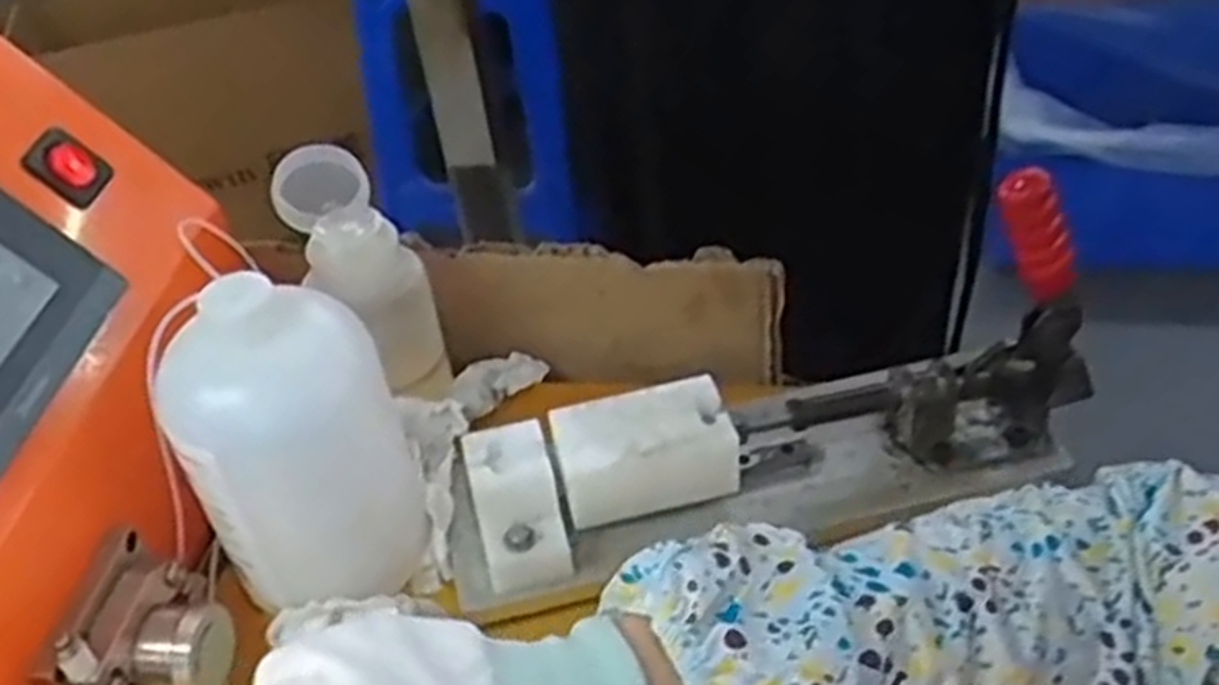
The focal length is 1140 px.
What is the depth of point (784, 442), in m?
0.423
